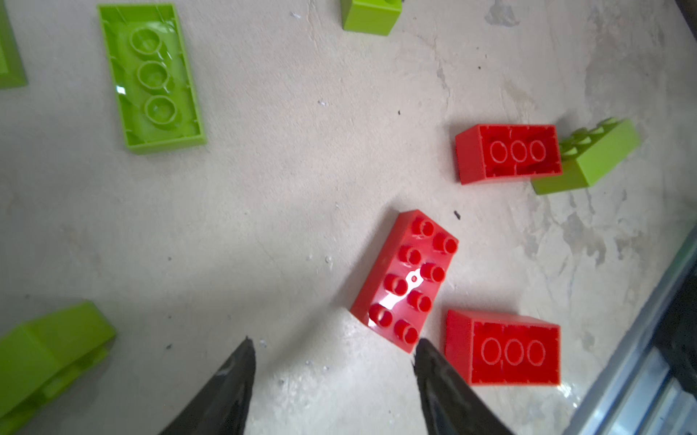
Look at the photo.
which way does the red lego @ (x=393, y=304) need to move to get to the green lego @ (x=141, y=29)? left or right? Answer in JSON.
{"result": "left"}
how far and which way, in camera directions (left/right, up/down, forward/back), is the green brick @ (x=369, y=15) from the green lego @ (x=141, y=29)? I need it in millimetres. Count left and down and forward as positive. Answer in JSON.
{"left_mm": -111, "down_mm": -29, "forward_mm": 32}
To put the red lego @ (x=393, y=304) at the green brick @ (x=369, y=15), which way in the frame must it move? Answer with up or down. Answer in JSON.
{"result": "up"}
